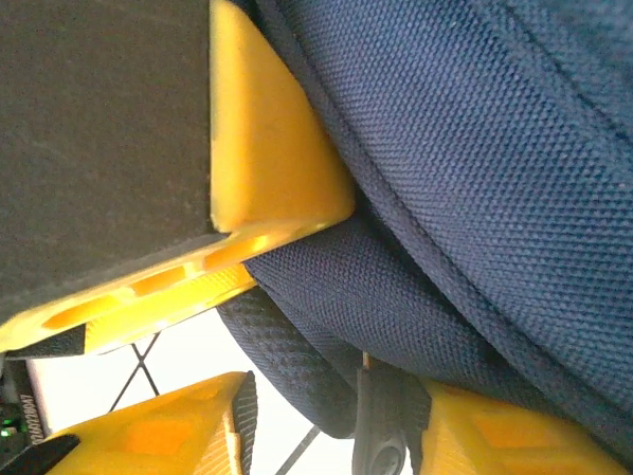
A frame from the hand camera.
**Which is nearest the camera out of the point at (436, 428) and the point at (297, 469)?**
point at (436, 428)

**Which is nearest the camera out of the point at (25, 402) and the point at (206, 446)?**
point at (206, 446)

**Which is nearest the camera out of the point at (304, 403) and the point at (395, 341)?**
point at (395, 341)

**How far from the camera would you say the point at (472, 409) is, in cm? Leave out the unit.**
7.0

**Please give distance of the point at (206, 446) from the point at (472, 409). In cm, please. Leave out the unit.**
4.4

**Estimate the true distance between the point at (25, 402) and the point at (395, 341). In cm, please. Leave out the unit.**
32.1

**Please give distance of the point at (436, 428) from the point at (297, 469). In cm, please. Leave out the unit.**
11.0

